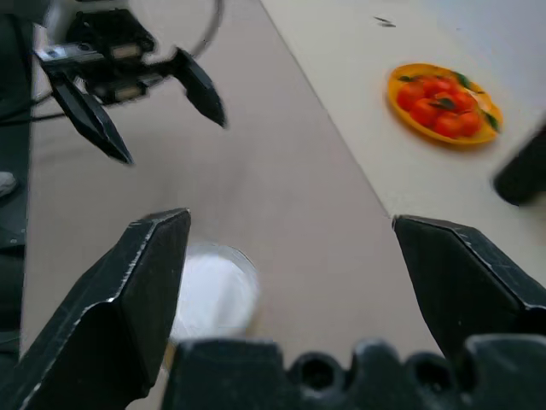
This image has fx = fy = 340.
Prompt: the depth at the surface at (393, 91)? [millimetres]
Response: Around 513 millimeters

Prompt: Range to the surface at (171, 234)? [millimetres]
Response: Around 81 millimeters

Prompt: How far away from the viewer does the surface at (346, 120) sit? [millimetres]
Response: Around 488 millimeters

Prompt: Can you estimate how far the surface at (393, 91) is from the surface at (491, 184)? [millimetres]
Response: Around 193 millimeters

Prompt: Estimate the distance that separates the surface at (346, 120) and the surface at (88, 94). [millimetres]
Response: Around 360 millimeters

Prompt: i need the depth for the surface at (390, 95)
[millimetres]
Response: Around 509 millimeters

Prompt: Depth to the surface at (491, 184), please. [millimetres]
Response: Around 445 millimeters

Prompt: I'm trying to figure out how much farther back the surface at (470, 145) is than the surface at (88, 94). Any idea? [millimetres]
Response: Around 271 millimeters

